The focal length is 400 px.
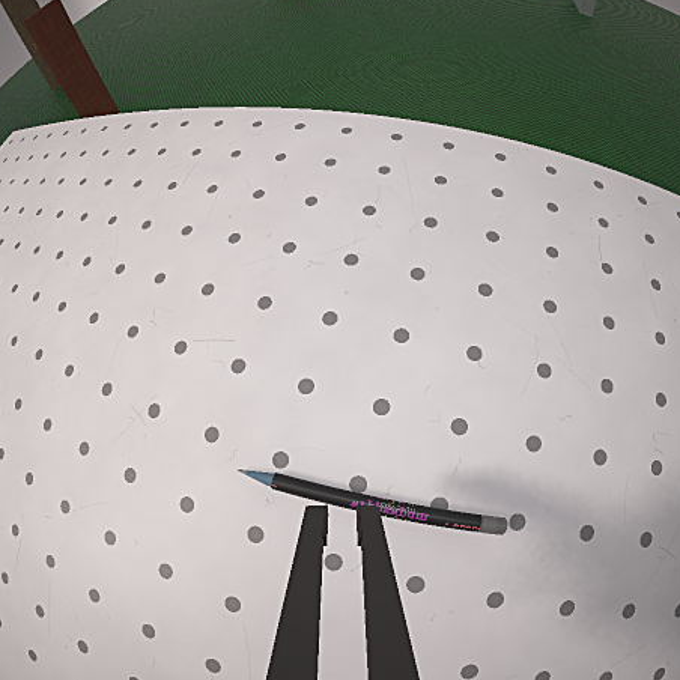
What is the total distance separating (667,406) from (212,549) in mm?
256

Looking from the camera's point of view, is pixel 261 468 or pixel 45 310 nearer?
pixel 261 468

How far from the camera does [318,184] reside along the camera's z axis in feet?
0.836

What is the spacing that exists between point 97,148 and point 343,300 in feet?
1.054

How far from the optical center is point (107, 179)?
293mm

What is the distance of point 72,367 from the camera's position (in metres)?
0.220

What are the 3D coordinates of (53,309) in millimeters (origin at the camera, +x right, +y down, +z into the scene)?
(-213, -22, 242)

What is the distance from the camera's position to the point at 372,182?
250mm

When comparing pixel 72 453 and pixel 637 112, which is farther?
pixel 637 112

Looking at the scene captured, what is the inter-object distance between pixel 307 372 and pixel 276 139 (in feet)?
0.634

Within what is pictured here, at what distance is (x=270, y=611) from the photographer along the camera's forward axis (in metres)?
0.156

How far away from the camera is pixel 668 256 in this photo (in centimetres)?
20.6

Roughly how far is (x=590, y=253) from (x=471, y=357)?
11.2 cm

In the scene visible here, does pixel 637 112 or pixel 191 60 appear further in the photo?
pixel 191 60

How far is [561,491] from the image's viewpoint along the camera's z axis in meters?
0.163

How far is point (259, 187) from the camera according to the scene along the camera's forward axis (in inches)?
10.24

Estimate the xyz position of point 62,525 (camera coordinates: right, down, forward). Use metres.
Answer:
(-0.166, 0.112, 0.179)
